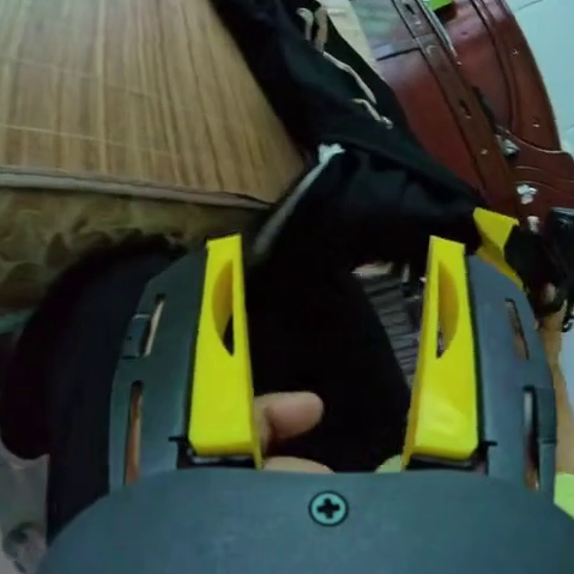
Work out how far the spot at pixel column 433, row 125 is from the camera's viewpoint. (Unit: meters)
0.996 m

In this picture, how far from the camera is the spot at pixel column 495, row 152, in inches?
36.9 in

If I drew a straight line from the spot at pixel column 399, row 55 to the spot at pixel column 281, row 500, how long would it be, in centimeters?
137.7 cm

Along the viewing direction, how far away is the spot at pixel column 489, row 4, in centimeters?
93.3 cm

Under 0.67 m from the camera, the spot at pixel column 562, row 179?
No

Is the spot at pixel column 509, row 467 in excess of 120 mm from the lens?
No

